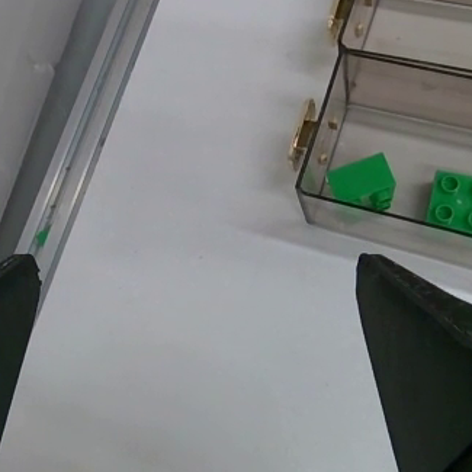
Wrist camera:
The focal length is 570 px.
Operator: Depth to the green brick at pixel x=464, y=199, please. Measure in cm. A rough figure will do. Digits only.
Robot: 29
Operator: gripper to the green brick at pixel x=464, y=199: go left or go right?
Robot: right
